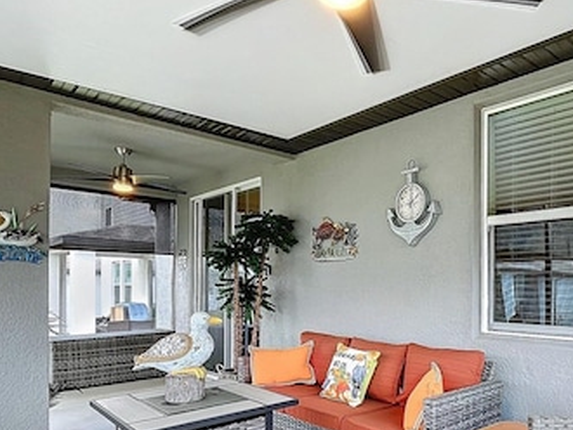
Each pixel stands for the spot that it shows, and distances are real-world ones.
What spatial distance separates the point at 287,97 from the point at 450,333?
2.33 m

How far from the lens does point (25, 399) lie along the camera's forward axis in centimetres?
387

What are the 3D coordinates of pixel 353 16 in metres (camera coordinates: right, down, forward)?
(0.35, -0.92, 2.37)

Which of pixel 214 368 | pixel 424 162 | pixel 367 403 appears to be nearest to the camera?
pixel 367 403

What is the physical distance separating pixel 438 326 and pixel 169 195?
5.29 meters

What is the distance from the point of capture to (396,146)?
4226 millimetres

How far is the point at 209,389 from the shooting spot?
121 inches

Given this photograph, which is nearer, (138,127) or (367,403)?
(367,403)

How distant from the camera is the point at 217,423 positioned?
2.47 meters

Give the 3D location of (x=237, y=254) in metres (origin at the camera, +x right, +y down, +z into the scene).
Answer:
(-0.49, 0.46, 5.38)

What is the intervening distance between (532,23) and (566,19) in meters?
0.19

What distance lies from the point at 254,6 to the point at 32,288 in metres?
2.92

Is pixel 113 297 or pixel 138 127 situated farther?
pixel 113 297

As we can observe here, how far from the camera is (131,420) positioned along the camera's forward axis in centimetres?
247

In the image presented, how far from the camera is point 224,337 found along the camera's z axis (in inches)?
268

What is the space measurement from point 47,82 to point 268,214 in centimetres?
220

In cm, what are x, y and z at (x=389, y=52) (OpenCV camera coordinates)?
(70, -104, 317)

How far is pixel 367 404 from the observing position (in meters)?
3.22

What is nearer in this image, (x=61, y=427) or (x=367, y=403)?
(x=367, y=403)

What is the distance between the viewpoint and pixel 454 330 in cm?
344

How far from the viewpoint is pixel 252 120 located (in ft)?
15.5

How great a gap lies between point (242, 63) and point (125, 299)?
17.7 feet

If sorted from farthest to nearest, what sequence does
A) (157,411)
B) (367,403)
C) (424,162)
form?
(424,162)
(367,403)
(157,411)
